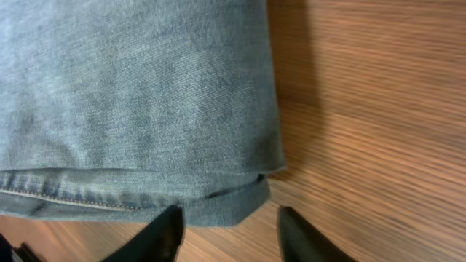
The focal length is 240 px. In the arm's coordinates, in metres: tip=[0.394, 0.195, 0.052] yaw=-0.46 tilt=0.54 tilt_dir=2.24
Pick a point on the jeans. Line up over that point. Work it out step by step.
Jeans: at (140, 132)
Spot straight below the gripper: (278, 167)
Offset right in the image: about -0.074 m
Offset up in the image: about 0.023 m
Image right, in the arm's axes = (cos(yaw), sin(yaw)) = (cos(-0.46), sin(-0.46)) = (0.896, -0.444)
Image up, in the arm's axes = (-sin(yaw), cos(yaw)) = (0.444, 0.896)
Move = offset right * image right + offset up * image up = -0.074 * (0.896, -0.444) + 0.023 * (0.444, 0.896) = (-0.056, 0.053) m
New position = tip + move = (0.394, 0.195) + (-0.056, 0.053) = (0.338, 0.248) m
Length of the move = sqrt((-0.056)^2 + 0.053^2) = 0.077 m
Lined up before the move (within 0.02 m)? 0.077 >= 0.02, so no
